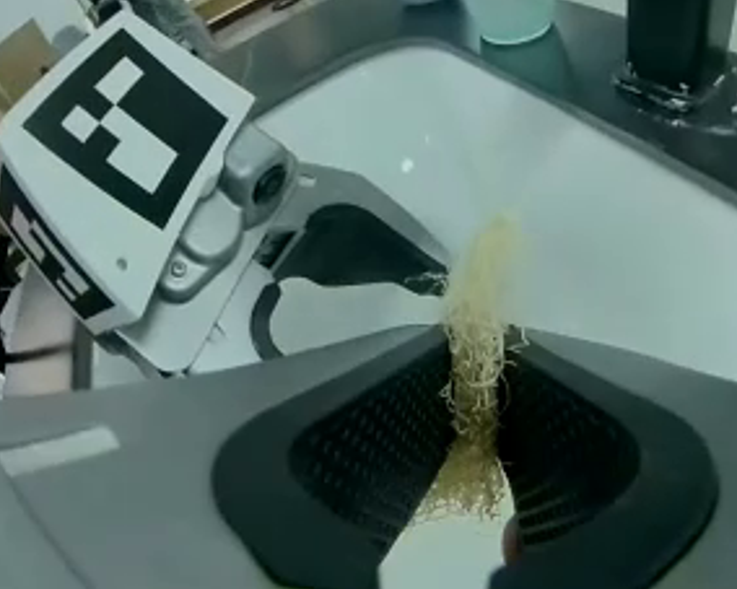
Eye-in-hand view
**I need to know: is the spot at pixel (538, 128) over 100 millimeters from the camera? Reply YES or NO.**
YES.

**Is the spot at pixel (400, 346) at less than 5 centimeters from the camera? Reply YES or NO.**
NO.

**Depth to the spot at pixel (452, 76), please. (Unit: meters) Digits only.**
0.252

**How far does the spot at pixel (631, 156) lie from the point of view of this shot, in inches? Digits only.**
6.1

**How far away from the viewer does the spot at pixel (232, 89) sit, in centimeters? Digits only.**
14.4

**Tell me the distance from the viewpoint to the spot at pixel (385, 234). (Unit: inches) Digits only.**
8.3

